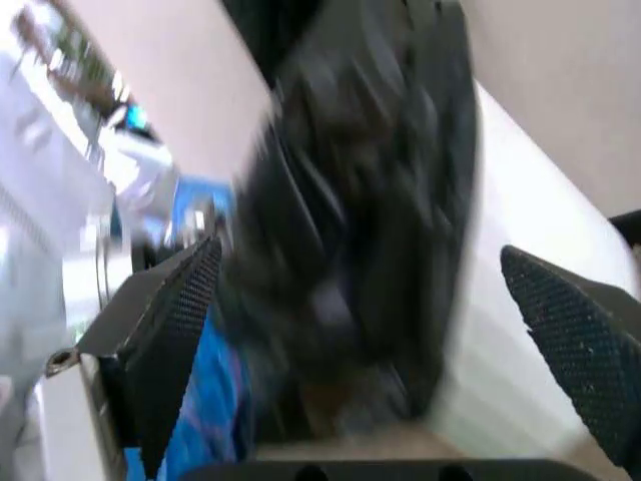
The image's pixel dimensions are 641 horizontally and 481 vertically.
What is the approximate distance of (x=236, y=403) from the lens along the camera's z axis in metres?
0.73

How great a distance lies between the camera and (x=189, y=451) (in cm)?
73.8

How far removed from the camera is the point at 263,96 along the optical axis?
0.64 meters

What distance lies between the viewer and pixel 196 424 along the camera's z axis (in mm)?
751
